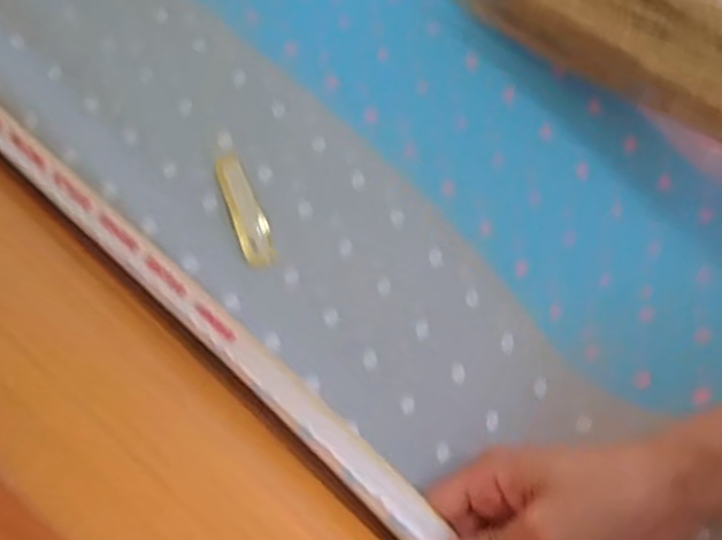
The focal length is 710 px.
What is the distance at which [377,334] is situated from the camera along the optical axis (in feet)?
1.229

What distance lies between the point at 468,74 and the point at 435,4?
47 millimetres

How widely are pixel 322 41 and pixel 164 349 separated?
0.642 ft

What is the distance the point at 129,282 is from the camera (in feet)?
1.194

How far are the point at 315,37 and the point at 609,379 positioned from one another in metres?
0.250

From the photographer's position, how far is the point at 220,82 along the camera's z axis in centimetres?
39.9

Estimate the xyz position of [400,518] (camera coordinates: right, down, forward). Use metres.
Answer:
(0.018, 0.114, 0.327)

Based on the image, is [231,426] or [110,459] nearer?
[110,459]

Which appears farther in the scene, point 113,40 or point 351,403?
point 113,40

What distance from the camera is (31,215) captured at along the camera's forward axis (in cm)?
35.2

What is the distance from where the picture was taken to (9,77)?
1.303 ft

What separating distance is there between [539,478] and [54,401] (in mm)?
204

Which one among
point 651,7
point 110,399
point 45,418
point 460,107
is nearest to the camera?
point 45,418

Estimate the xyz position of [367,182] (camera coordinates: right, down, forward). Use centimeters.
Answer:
(0.3, -4.8, 39.0)

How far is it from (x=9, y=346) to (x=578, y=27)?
0.985 ft

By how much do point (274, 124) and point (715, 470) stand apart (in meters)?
0.274

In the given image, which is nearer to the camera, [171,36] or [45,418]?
[45,418]

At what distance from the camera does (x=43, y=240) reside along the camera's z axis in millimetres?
335

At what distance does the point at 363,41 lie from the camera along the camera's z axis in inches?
15.97

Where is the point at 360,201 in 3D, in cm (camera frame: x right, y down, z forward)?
(0.0, -3.7, 38.8)

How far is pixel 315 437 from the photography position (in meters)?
0.340

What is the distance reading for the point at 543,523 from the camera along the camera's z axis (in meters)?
0.305

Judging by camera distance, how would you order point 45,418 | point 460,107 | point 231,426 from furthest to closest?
point 460,107 > point 231,426 > point 45,418
